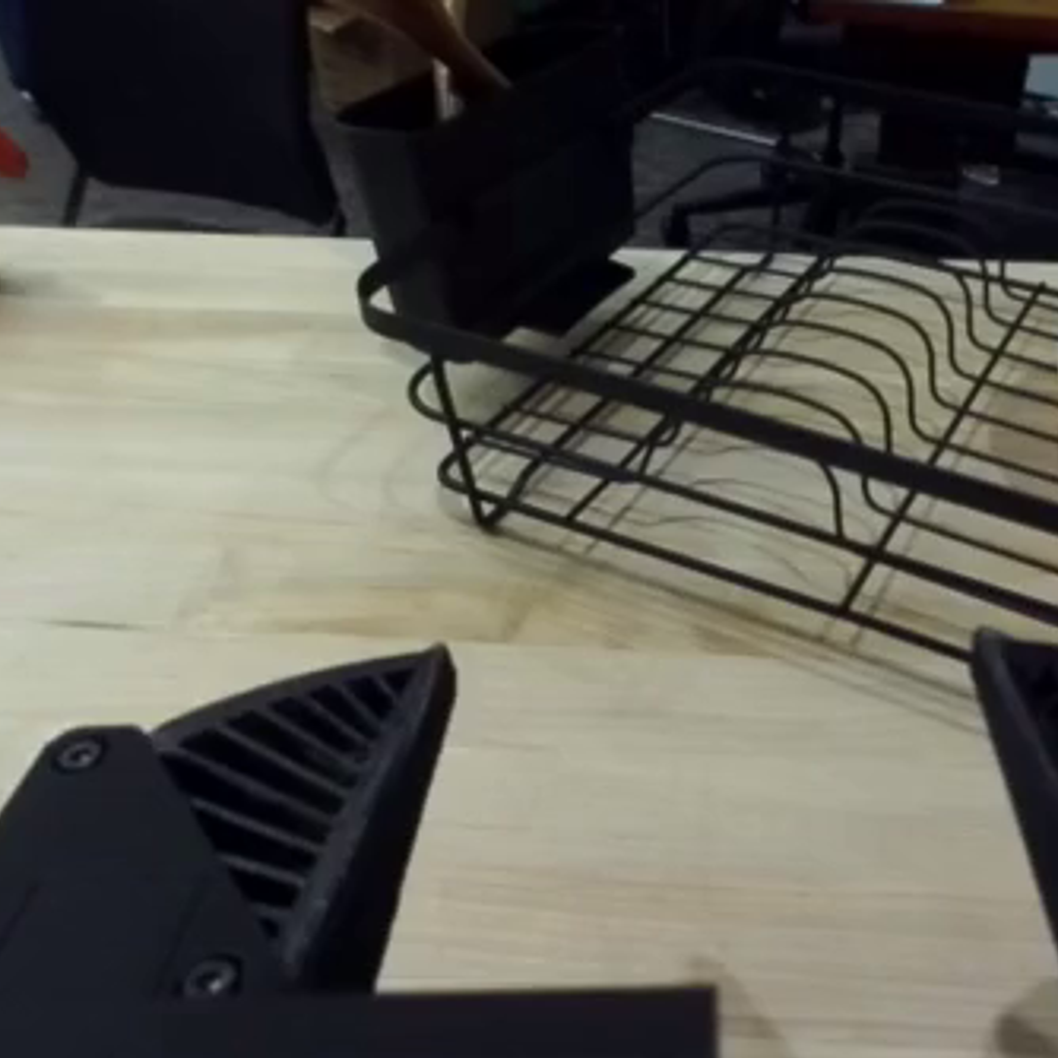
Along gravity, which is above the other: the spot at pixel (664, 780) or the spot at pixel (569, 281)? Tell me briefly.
The spot at pixel (569, 281) is higher.
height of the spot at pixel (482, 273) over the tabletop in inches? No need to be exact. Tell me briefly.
Its height is 3 in.
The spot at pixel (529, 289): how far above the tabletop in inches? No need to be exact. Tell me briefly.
It's 2 in up.
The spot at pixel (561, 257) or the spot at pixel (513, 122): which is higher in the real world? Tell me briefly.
It's the spot at pixel (513, 122).
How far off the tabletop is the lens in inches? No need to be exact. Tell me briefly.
The camera is at 11 in.
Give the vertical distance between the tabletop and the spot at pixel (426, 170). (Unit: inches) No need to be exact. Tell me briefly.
Its height is 5 in.
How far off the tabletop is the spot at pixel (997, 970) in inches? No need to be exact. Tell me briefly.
Its height is 0 in.
